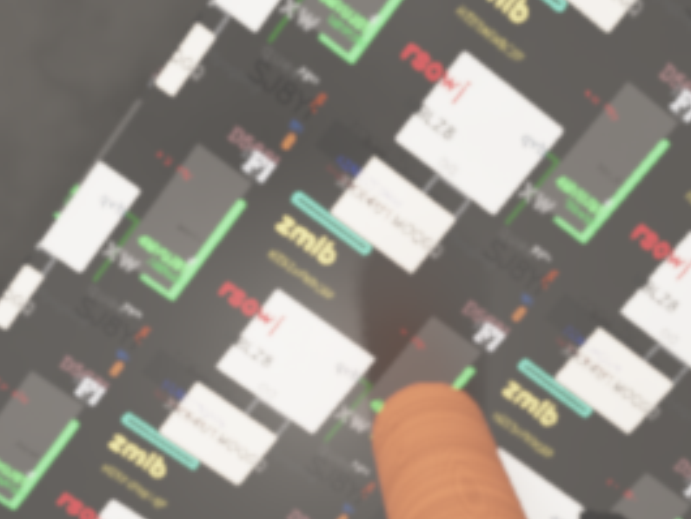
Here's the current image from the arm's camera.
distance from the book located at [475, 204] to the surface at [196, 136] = 56 mm.
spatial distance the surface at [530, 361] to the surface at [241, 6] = 92 mm.
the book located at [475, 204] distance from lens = 237 mm.
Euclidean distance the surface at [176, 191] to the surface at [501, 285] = 68 mm.
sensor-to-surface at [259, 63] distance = 227 mm.
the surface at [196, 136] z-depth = 230 mm.
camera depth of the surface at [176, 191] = 232 mm.
